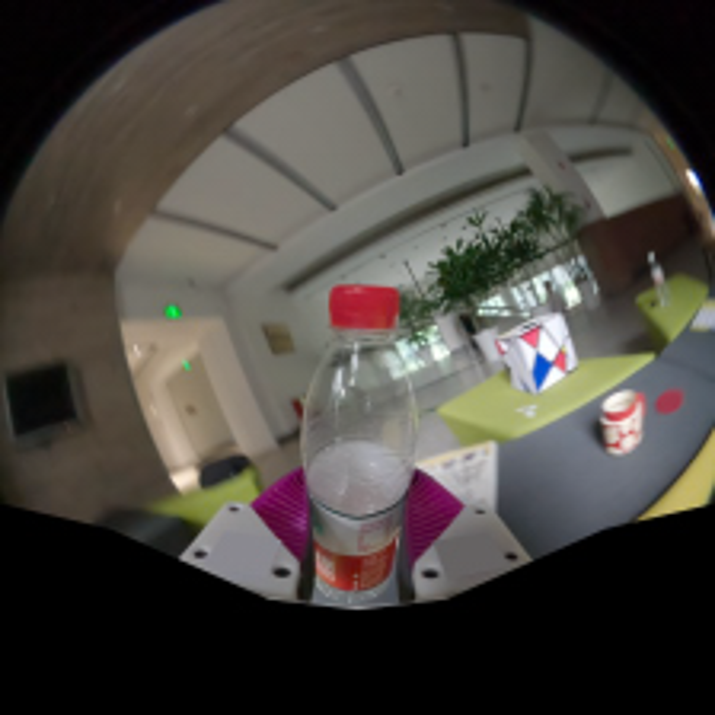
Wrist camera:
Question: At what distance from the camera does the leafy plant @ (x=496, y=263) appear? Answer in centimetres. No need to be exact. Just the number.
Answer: 341

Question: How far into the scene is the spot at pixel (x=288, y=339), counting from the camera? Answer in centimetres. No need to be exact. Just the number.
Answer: 602

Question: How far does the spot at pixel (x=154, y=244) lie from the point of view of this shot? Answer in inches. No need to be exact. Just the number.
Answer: 101

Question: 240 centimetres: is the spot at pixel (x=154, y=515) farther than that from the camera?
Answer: no

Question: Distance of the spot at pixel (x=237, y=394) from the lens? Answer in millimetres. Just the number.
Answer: 4528

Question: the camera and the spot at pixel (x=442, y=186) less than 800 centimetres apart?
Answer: yes

